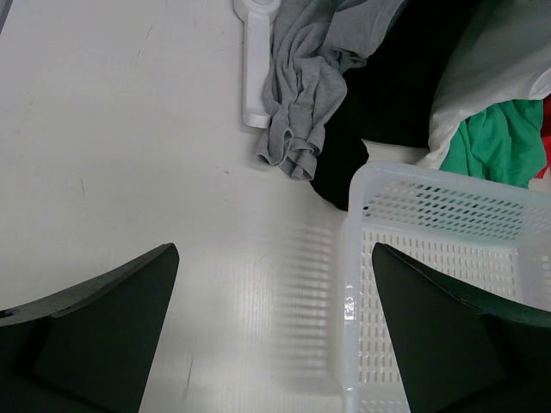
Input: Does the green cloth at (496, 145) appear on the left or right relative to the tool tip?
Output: Looks like right.
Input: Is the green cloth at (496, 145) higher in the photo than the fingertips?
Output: Yes.
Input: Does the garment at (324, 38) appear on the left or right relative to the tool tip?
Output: Looks like right.
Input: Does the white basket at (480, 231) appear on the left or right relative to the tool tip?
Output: Looks like right.
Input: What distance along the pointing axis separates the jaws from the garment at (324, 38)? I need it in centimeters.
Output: Approximately 36.2 centimeters.
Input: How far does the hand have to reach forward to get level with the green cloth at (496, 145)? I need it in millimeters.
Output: 266 millimeters from the fingertips.
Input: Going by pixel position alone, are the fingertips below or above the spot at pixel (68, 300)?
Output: The fingertips appear above the spot at pixel (68, 300) in the frame.
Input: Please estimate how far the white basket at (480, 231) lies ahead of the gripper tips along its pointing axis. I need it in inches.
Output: I'd say 6.8 inches.
